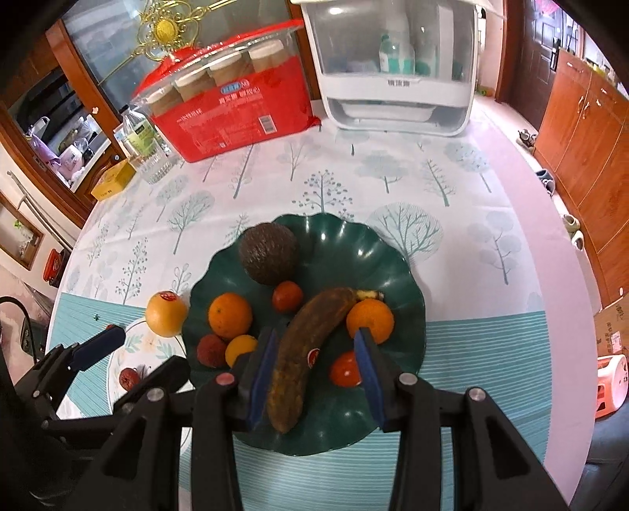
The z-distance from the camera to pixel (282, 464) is 6.8 in.
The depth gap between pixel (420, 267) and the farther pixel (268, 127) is 5.4 in.
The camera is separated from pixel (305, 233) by 10.2 in.
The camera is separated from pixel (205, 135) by 14.4 in.
